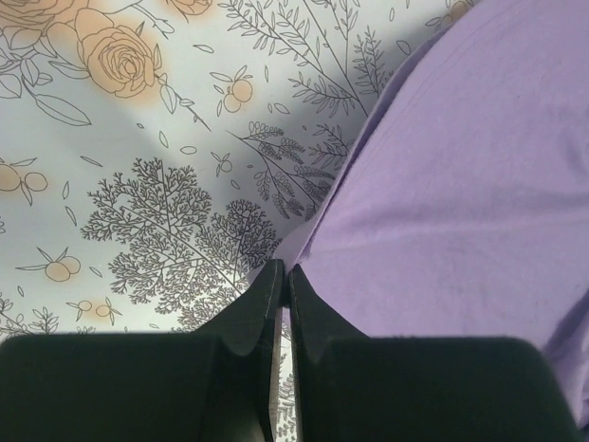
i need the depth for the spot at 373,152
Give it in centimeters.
21.6 centimeters
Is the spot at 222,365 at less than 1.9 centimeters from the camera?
no
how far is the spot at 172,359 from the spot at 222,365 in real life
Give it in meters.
0.007 meters
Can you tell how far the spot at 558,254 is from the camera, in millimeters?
341 millimeters
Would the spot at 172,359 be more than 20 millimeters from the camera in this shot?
yes
